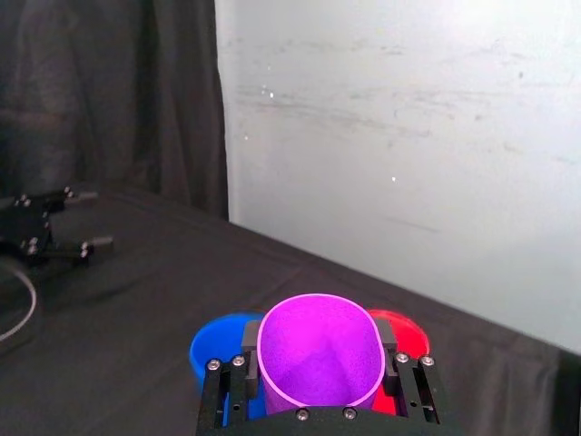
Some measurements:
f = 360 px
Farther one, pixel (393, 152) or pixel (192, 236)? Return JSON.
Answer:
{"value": "pixel (393, 152)"}
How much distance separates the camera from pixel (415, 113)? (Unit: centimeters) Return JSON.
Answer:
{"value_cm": 65.6}
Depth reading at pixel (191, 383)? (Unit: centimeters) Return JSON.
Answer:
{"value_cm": 31.6}
